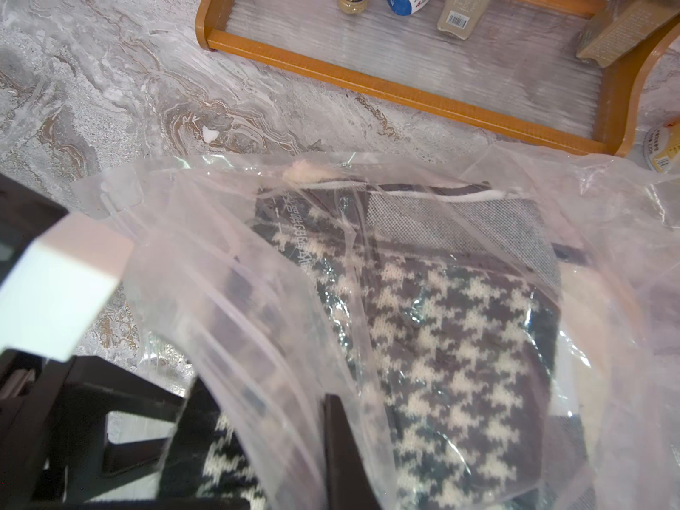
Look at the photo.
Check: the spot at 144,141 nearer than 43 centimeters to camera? Yes
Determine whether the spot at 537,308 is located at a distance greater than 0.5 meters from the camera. No
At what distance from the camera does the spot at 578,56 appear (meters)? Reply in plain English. The spot at 578,56 sits 0.365 meters from the camera.
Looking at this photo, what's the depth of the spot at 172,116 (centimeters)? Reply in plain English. The estimated depth of the spot at 172,116 from the camera is 33.7 centimeters.
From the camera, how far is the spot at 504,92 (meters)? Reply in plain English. The spot at 504,92 sits 0.368 meters from the camera.
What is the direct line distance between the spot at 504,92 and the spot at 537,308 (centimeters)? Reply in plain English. The segment joining the spot at 504,92 and the spot at 537,308 has a length of 27.5 centimeters.
